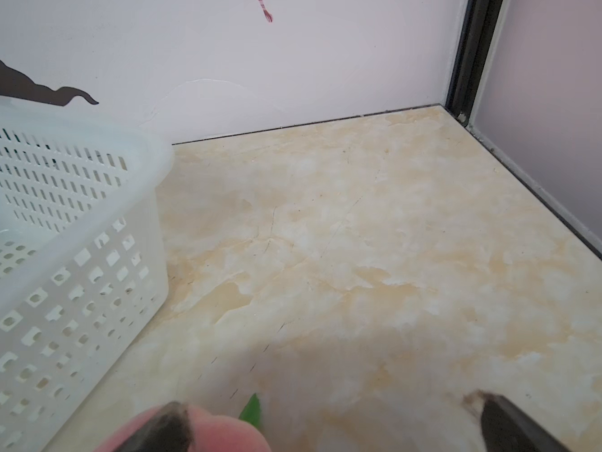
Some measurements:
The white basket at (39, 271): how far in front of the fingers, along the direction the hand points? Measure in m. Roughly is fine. about 0.03 metres
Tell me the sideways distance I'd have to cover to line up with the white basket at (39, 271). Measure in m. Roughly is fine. left by 0.11 metres
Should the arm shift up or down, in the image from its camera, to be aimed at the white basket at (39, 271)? up
